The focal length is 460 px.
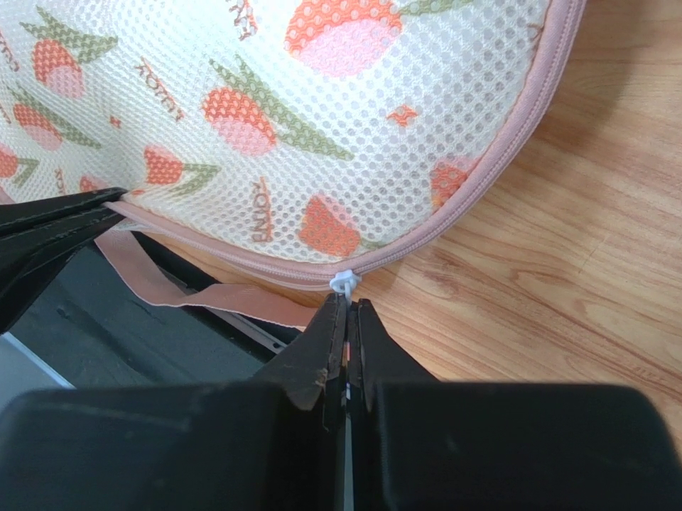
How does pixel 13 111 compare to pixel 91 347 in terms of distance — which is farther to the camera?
pixel 91 347

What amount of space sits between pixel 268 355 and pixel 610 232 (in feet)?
0.56

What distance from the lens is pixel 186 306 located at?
0.852 ft

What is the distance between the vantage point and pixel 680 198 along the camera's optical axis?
13.7 centimetres

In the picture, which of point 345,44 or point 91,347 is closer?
point 345,44

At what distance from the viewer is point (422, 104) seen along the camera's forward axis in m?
0.12

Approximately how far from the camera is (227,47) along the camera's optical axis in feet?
0.45

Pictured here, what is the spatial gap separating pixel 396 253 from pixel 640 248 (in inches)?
3.17

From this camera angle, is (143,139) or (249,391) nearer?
(249,391)

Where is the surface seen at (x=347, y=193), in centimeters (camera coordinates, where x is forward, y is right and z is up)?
(14.0, 0.2, 1.9)

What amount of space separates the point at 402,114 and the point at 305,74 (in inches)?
1.21

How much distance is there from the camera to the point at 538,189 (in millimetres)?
157

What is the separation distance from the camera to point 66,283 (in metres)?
0.31

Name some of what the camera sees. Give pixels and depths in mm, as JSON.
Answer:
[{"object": "bag", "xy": [256, 117], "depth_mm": 143}]

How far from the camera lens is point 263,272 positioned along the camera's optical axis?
0.16m

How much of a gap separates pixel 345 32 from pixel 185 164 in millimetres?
80

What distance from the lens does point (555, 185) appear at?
0.504ft

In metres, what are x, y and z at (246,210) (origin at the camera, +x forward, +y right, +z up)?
(0.160, -0.033, 0.016)
